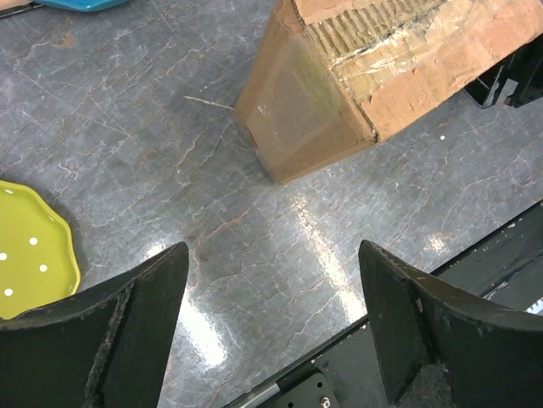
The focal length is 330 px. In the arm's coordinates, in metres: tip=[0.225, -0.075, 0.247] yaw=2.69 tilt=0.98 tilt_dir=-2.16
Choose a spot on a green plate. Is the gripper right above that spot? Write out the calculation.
Green plate: at (40, 274)
Where the gripper would land: (235, 239)
Error right in the picture ≈ -0.197 m
Error up in the picture ≈ -0.032 m
Picture right, in the arm's axes = (cos(yaw), sin(yaw)) = (cos(2.69), sin(2.69)) = (-0.900, 0.436)
Picture up, in the arm's axes = (-sin(yaw), cos(yaw)) = (-0.436, -0.900)
Move = error right × picture right + error up × picture up = -0.197 × (-0.900, 0.436) + (-0.032) × (-0.436, -0.900) = (0.191, -0.057) m
Target = tip + move = (0.225, -0.075) + (0.191, -0.057) = (0.416, -0.132) m
Distance to move = √(0.191² + (-0.057)²) = 0.199 m
Lined up (within 0.02 m)? 0.199 ≥ 0.02, so no
